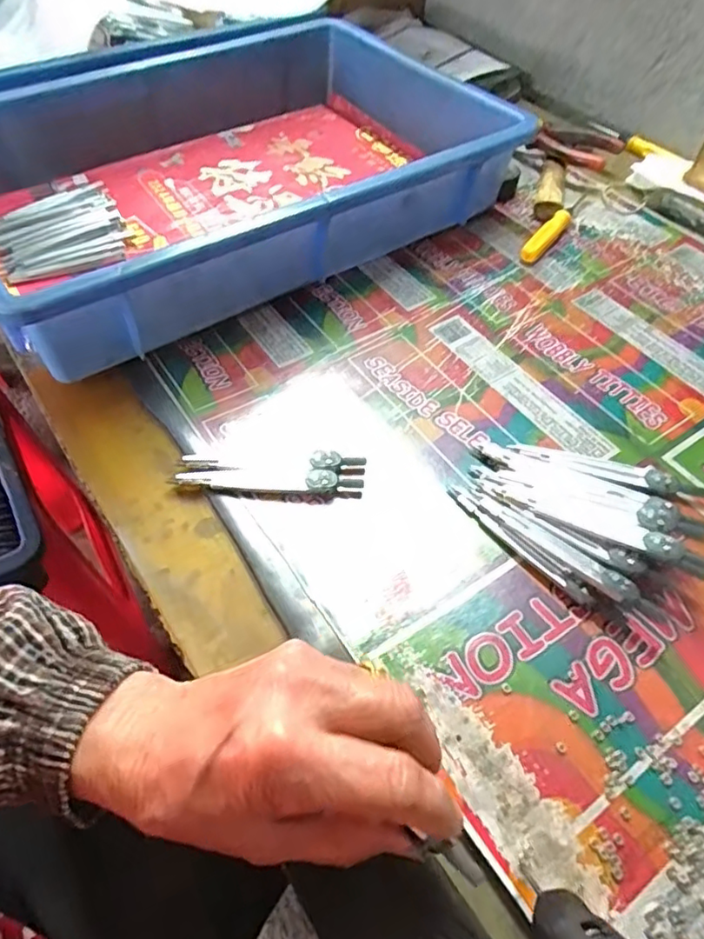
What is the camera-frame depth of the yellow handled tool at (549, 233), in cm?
50.7
